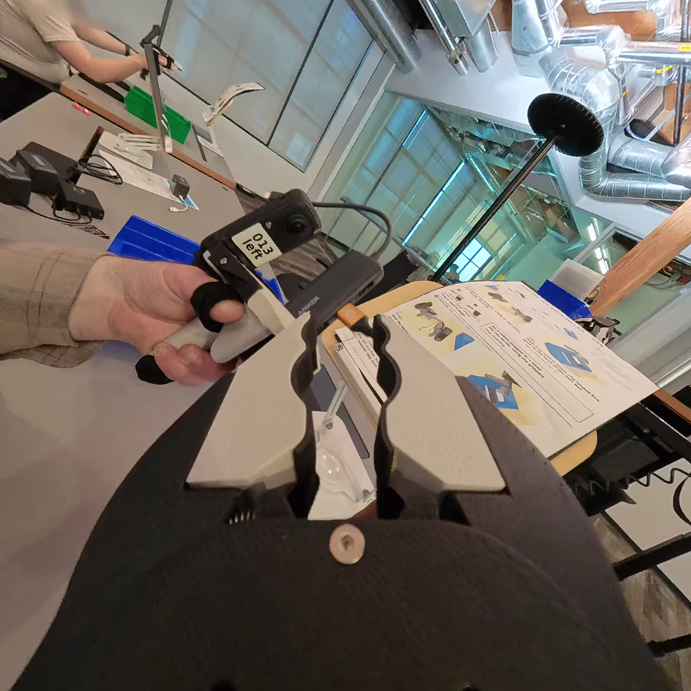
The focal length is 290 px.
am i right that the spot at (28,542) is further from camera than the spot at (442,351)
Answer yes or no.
No.

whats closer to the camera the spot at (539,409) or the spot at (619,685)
The spot at (619,685).

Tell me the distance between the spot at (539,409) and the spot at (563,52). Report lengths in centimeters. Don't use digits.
Three hundred fifty-three centimetres.

